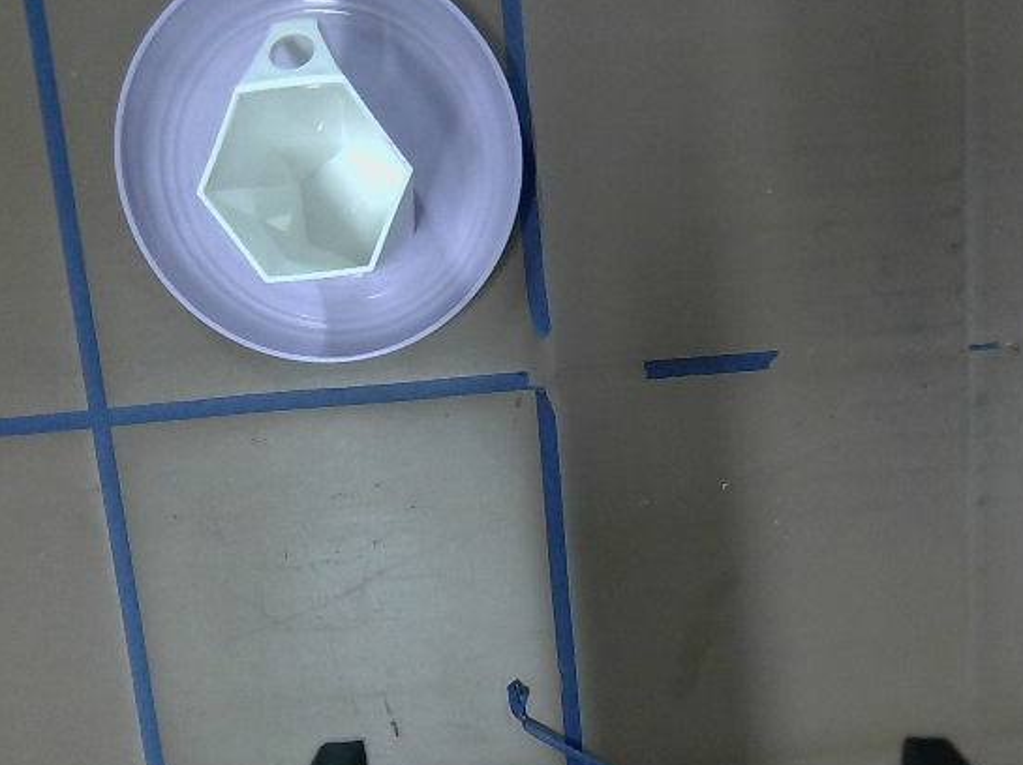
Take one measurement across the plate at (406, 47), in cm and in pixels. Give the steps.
Real span ≈ 20.0 cm
Edges: (117, 172), (520, 172)
Span in the image = 520 − 117 = 403 px
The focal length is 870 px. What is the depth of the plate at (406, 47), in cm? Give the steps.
Depth = focal length × real span ÷ span in the image = 870 × 20.0 ÷ 403 = 43.2 cm
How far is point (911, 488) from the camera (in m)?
0.495
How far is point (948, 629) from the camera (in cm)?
50.9
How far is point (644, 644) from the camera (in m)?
0.501
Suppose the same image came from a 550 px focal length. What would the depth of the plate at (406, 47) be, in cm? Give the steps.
Depth = focal length × real span ÷ span in the image = 550 × 20.0 ÷ 403 = 27.3 cm
